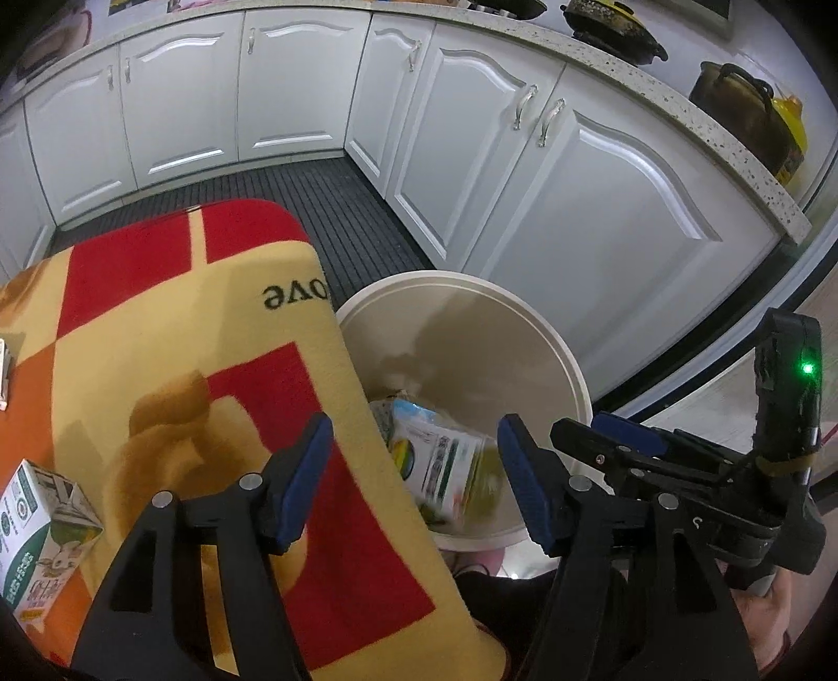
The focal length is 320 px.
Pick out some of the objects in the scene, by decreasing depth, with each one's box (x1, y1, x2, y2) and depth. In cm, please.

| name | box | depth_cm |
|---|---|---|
| white cabinet | [385, 24, 563, 270] | 54.8 |
| white cabinet | [464, 67, 778, 399] | 41.9 |
| beige plastic trash bin | [337, 271, 592, 551] | 39.5 |

